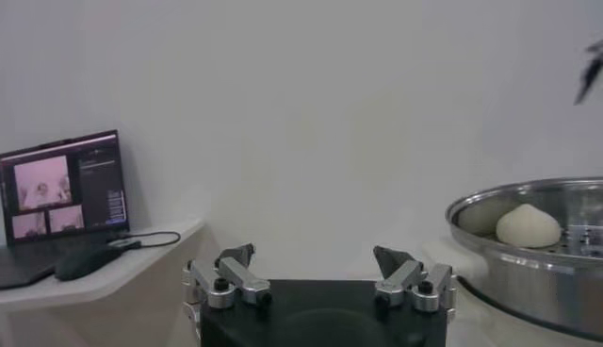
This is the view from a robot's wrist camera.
- Quick one: depth of the baozi located at [528, 227] in inches?
- Approximately 17 inches.
- Please tell me the depth of the laptop located at [61, 189] as seen from the camera. In inches, please.
- I'd say 30 inches.
- How far is the point at [45, 162] from me, looking through this camera in inches?
- 30 inches or so.
- Give me the depth of the point at [316, 127]. In inches, please.
- Approximately 28 inches.
